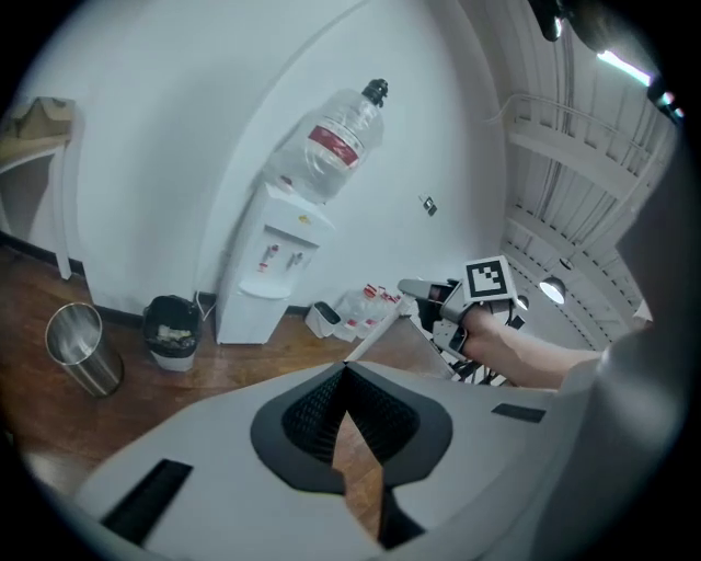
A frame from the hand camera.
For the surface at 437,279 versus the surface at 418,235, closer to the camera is the surface at 418,235.
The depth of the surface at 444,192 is 1.28 metres.
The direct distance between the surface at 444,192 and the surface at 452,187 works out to 0.13 metres.
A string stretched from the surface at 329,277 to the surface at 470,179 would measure 1.75 metres.
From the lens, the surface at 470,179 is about 1.32 metres away.
